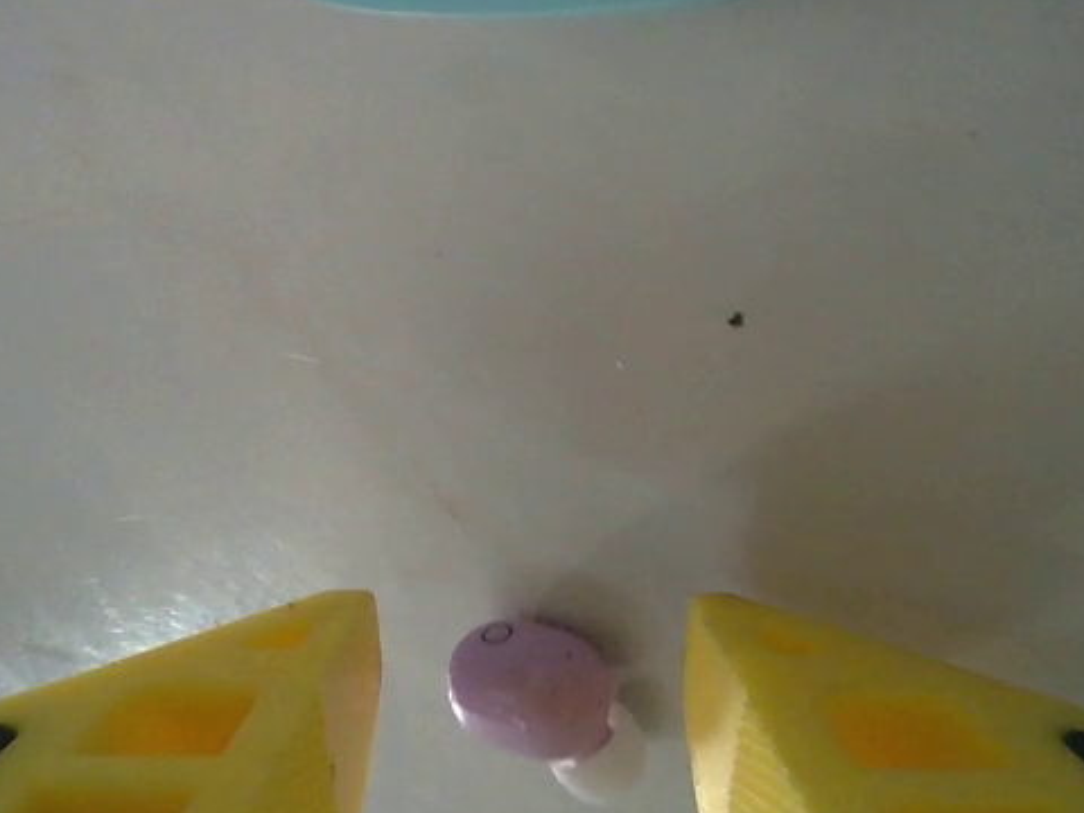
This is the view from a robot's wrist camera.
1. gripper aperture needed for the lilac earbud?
about 0.6 inches
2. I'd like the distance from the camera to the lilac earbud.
about 4.2 inches
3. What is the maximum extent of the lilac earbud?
about 1.1 inches
